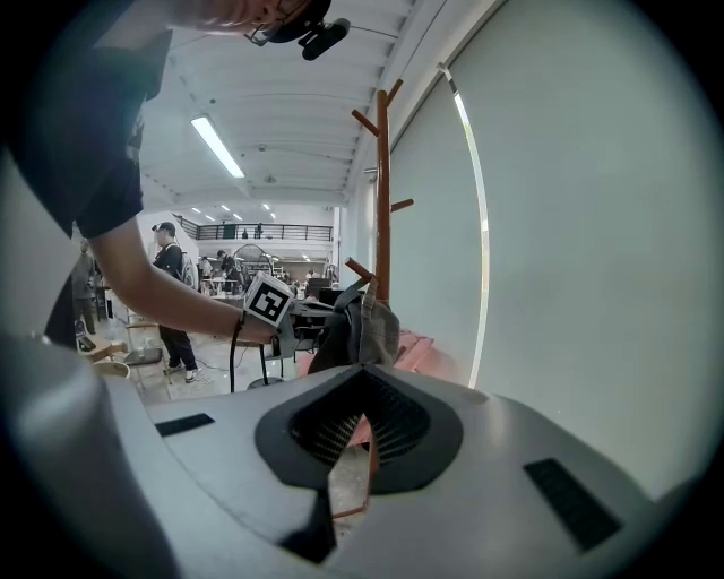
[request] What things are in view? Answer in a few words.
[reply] People, a peg stand, grey cloth, a marker cube, chairs, ceiling lights
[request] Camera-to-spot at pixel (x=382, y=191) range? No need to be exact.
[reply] Estimated at 0.4 m.
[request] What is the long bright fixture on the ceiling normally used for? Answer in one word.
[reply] Lighting
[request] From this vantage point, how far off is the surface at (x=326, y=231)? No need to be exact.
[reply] Approximately 4.1 m.
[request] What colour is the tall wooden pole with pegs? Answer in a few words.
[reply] Reddish brown
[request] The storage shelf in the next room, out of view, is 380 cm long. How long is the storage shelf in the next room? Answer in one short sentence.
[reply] The storage shelf is 380 cm long.
